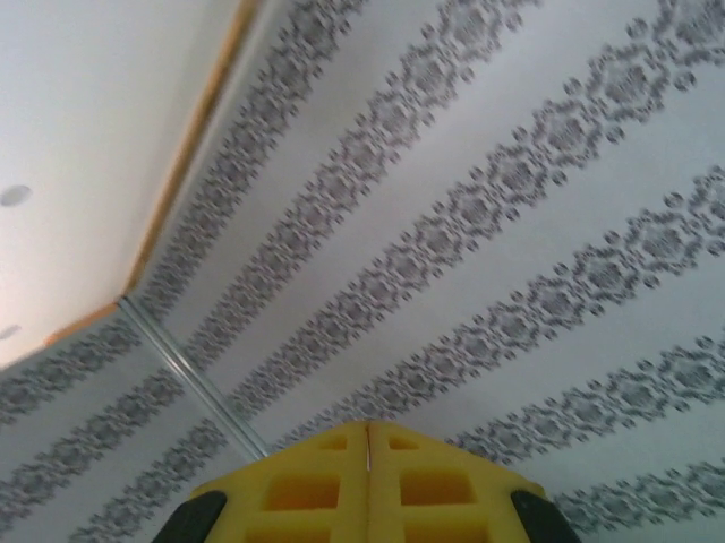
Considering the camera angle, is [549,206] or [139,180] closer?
[549,206]

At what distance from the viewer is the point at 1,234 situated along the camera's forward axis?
1991 millimetres

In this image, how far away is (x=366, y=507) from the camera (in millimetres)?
61

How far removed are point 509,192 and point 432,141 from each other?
98 millimetres

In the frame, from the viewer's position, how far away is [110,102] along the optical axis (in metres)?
1.85

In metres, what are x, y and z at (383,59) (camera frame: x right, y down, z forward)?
(0.022, -0.229, 0.467)

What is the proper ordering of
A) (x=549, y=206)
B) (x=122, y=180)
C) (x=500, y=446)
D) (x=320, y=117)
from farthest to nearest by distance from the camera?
(x=122, y=180)
(x=500, y=446)
(x=320, y=117)
(x=549, y=206)

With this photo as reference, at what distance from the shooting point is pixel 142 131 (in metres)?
2.19

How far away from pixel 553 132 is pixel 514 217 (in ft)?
0.30

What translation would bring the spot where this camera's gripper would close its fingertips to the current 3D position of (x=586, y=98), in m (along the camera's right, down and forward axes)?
(0.196, -0.192, 0.296)

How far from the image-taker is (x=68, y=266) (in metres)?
2.62

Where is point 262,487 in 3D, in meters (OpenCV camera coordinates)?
(-0.015, 0.031, 0.066)

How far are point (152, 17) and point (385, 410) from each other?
5.690ft

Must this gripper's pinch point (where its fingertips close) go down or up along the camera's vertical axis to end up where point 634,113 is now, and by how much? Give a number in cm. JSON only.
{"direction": "up", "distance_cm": 17.4}

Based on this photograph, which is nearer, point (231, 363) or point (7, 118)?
point (231, 363)

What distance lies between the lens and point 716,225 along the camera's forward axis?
38.0cm

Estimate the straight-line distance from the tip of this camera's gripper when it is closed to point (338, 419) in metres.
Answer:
0.71

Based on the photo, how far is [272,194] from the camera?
626 millimetres

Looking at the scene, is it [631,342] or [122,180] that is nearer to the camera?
[631,342]

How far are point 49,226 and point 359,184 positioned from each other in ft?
7.49

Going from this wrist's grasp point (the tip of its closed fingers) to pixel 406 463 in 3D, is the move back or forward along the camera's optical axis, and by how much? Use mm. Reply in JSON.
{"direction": "back", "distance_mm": 21}

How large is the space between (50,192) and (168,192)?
87.3cm

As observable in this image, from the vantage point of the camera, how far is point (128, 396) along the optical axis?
2.753ft

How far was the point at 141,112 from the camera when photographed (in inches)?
81.30

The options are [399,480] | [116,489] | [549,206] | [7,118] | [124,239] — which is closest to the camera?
[399,480]

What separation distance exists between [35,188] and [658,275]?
2.32 meters

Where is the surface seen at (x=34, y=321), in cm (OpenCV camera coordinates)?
(-206.4, 28.7, 277.2)
